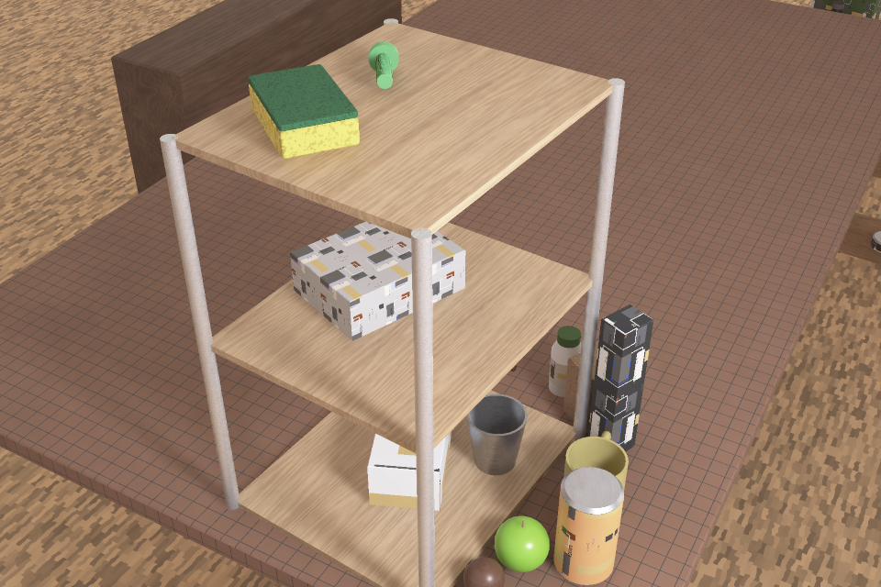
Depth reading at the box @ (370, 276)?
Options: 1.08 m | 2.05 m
1.08 m
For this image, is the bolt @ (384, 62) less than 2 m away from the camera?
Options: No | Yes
Yes
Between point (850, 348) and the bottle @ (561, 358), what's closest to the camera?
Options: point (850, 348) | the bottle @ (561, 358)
the bottle @ (561, 358)
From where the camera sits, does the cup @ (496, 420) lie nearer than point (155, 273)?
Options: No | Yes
Yes
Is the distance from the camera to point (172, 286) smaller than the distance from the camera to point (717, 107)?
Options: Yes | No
Yes
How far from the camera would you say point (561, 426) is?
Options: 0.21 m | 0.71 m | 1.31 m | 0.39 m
1.31 m
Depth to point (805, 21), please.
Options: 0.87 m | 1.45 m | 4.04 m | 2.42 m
2.42 m
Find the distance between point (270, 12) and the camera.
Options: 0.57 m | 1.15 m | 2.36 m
2.36 m
